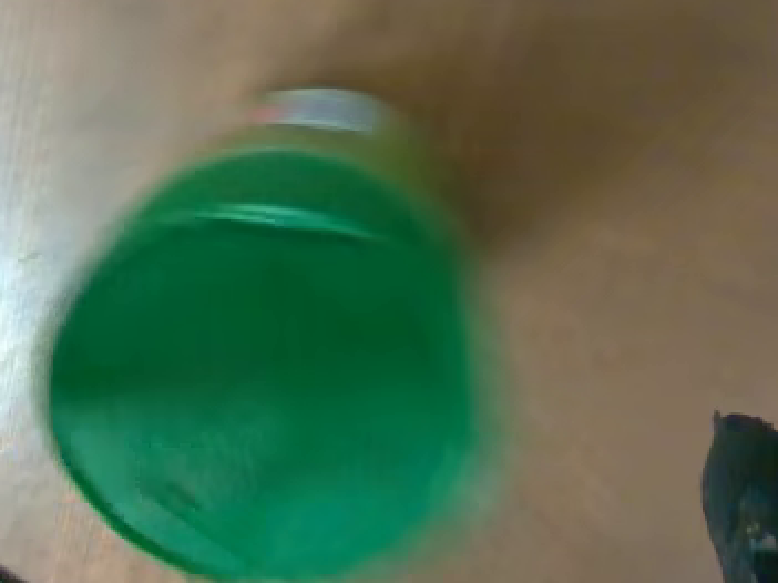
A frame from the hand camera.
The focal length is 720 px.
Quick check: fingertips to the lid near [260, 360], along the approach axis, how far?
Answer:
0.3 in in the pointing direction.
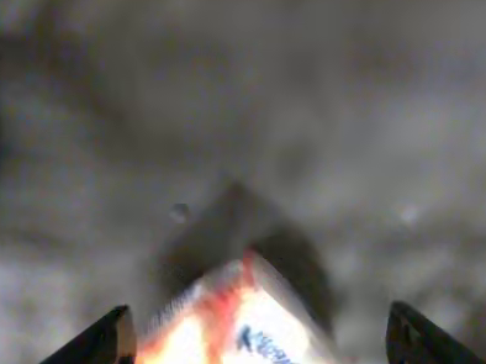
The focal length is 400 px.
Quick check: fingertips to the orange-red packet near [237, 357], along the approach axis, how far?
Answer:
0.4 in in the pointing direction.
